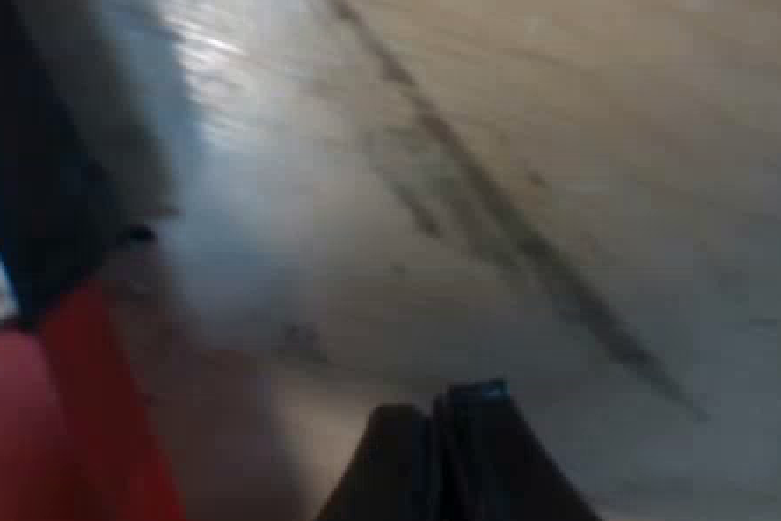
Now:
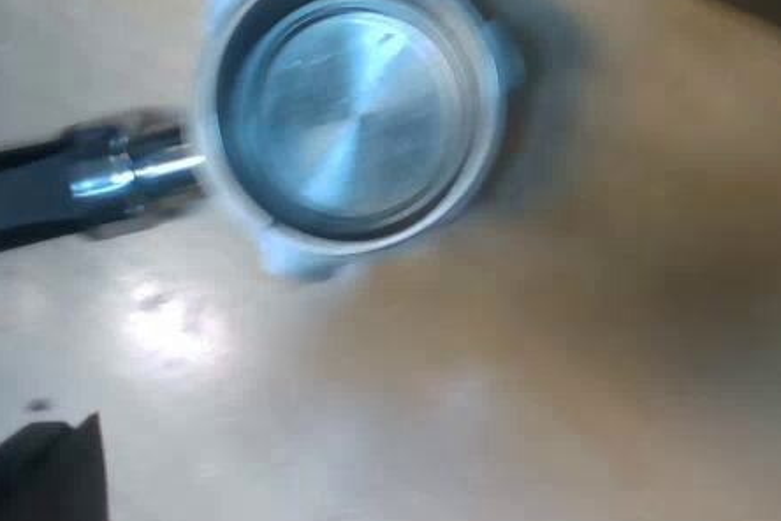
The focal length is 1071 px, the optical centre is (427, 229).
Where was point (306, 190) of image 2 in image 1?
out of view
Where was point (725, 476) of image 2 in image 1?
out of view
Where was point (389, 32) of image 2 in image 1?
out of view
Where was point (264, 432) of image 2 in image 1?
out of view
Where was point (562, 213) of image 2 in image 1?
out of view
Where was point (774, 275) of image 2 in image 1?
out of view
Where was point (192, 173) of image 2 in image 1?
out of view
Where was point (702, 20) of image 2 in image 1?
out of view
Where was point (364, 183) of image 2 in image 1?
out of view
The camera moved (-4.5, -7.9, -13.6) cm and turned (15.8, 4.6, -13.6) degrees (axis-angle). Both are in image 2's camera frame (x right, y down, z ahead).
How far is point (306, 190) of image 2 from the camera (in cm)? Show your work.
In image 1: out of view, so can't triangulate
Estimated depth ≈ 22.2 cm
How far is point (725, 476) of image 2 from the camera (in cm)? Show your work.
In image 1: out of view, so can't triangulate
Estimated depth ≈ 24.6 cm
